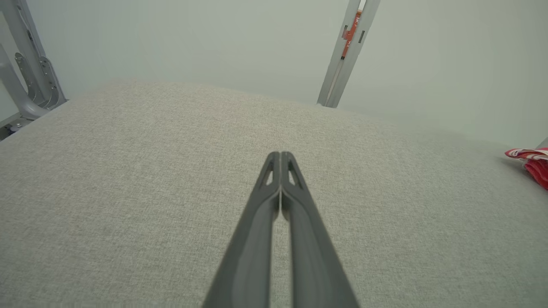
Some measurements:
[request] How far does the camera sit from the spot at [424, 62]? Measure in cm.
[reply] 65.5 cm.
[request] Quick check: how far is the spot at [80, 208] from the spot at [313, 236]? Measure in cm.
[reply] 22.2 cm.
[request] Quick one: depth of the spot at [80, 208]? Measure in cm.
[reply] 18.0 cm.
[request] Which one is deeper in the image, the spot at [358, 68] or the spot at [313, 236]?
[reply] The spot at [358, 68].
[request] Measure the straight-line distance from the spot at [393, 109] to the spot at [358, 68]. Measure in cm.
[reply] 21.6 cm.
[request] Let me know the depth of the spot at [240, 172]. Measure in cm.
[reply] 24.2 cm.
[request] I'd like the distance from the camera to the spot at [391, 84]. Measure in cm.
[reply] 70.5 cm.
